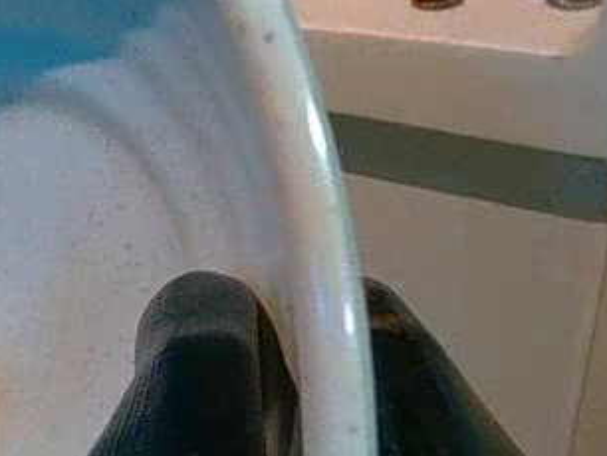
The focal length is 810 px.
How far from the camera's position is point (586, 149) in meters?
0.262

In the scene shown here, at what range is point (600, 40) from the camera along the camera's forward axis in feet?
0.808

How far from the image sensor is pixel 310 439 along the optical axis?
6.2 centimetres

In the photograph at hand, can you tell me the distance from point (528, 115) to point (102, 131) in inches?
7.36

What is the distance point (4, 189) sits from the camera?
12.0 centimetres

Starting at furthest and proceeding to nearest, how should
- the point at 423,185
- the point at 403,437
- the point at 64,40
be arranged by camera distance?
1. the point at 423,185
2. the point at 64,40
3. the point at 403,437

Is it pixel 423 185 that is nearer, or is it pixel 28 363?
pixel 28 363

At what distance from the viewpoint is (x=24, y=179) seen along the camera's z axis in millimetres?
119

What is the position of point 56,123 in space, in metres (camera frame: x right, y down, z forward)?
(-0.036, -0.015, 0.115)

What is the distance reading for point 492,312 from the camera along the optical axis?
1.086 feet

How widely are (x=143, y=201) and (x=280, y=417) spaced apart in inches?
1.60

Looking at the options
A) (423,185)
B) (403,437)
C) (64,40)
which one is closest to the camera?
(403,437)

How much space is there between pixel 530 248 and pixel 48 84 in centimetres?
22.6

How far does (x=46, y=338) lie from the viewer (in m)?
0.119

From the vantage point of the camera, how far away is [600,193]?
273 millimetres

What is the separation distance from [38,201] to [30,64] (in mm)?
20

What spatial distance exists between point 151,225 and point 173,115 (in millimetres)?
17

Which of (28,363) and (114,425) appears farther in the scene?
(28,363)

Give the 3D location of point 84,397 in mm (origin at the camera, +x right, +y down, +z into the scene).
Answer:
(-33, 25, 117)

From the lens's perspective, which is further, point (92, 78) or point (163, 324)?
point (92, 78)

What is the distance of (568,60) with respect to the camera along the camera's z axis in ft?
0.828

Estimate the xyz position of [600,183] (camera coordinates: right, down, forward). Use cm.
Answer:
(9.5, -1.4, 27.1)
